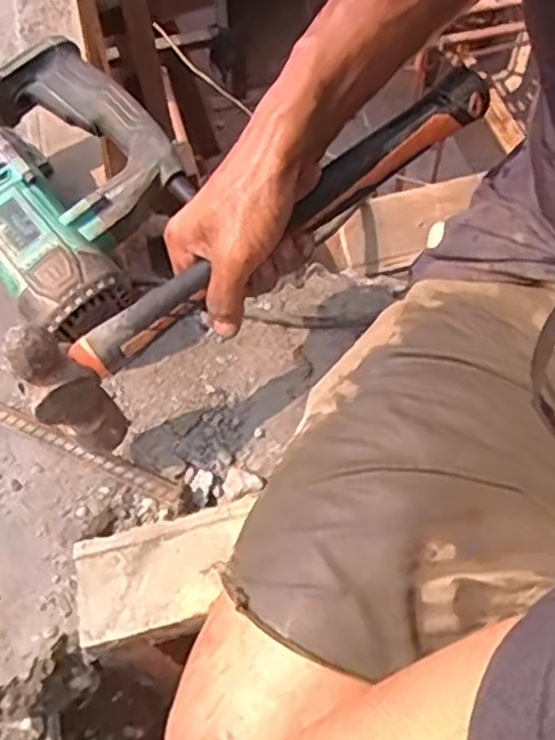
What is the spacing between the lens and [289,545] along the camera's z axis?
40.8cm

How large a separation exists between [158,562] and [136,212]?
0.870ft

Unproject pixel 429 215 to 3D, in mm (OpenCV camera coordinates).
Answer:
(142, -145, 677)

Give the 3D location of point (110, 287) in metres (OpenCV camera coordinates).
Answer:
(-0.124, -0.062, 0.530)

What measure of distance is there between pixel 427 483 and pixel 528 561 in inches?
2.61

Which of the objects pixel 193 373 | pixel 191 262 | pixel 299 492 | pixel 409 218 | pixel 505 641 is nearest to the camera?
pixel 505 641

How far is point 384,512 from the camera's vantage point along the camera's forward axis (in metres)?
0.398

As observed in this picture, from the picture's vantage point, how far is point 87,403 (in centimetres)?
46.4

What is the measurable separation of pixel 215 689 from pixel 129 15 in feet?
4.765

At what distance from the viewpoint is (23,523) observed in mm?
512

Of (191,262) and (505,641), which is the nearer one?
(505,641)

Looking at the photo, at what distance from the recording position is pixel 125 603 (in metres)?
0.476

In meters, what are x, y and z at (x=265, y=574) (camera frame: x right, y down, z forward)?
(-0.007, 0.113, 0.410)

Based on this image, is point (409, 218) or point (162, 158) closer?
point (162, 158)

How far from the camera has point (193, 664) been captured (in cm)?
40.9

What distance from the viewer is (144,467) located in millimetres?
537

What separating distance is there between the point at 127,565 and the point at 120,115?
1.146 feet

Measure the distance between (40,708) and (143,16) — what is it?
1.447m

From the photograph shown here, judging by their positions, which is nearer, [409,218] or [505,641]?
[505,641]

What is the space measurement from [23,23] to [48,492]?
21.34 inches

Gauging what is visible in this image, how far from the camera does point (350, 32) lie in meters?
0.419

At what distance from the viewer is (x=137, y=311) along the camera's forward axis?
0.449 meters

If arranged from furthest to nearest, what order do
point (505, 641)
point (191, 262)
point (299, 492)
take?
point (191, 262)
point (299, 492)
point (505, 641)
